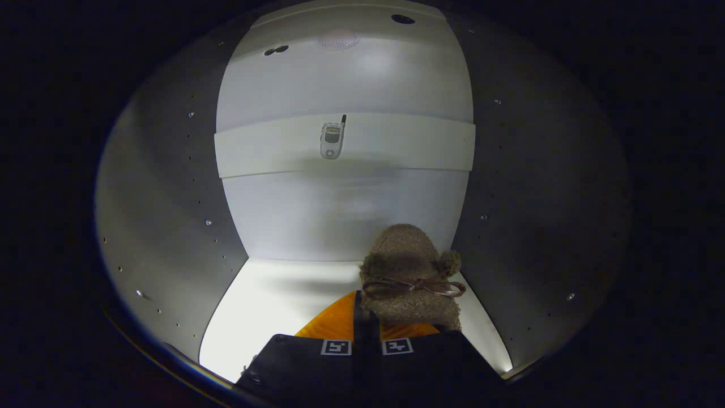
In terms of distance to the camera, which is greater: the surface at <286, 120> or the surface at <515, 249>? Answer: the surface at <286, 120>
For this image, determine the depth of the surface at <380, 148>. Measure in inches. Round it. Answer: 8 inches
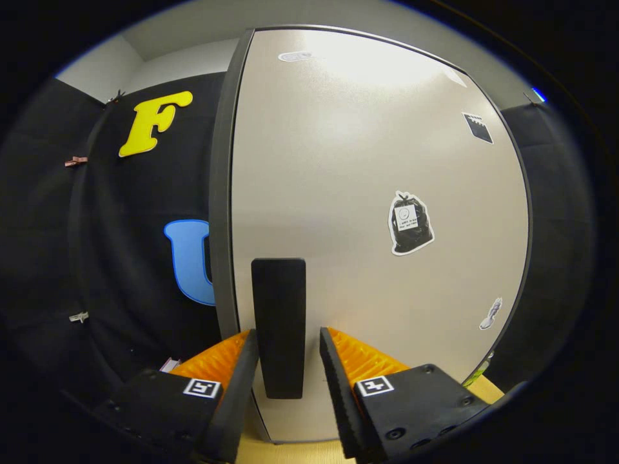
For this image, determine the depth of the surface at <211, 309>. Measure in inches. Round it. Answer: 22 inches
